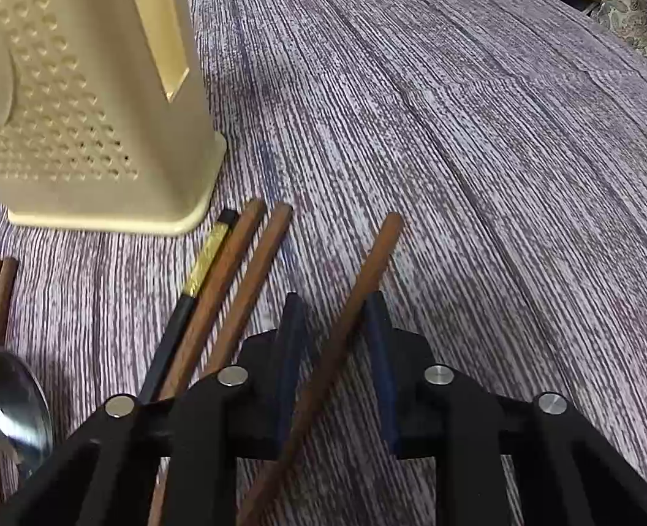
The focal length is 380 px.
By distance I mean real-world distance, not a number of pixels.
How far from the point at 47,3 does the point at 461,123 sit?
190mm

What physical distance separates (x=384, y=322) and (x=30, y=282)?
0.534ft

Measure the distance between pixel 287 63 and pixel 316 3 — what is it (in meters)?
0.11

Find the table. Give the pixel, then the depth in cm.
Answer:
(515,118), 18.1 cm

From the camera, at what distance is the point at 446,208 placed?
0.499 feet

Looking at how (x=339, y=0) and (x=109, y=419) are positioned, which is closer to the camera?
(x=109, y=419)

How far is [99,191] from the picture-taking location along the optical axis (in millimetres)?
133

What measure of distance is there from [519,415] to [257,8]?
33.3cm

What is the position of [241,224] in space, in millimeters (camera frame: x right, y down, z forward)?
(-33, -15, 146)

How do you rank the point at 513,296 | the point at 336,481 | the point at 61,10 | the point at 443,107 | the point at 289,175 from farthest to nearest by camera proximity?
the point at 443,107 → the point at 289,175 → the point at 513,296 → the point at 336,481 → the point at 61,10

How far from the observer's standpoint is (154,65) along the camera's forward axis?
98mm

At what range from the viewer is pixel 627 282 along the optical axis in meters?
0.13

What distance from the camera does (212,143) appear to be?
0.536 ft

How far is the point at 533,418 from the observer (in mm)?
66

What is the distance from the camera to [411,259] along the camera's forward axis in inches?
5.57

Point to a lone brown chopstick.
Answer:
(362, 284)

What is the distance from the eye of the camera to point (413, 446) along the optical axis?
70mm

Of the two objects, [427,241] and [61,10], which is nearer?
[61,10]

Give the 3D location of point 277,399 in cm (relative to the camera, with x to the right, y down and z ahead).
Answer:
(-1.0, 3.0, 7.9)
